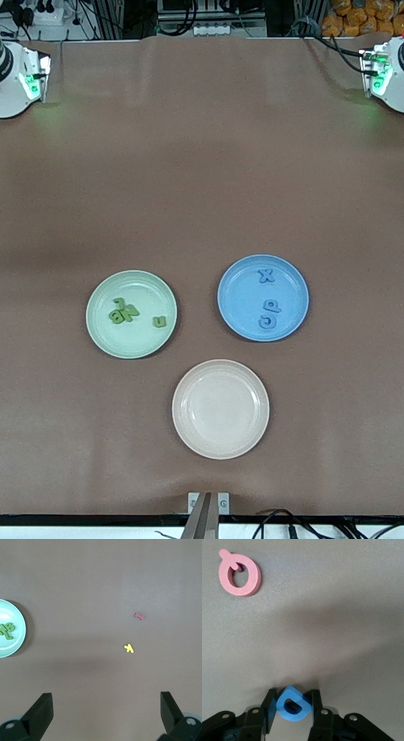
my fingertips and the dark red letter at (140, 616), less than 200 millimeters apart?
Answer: No
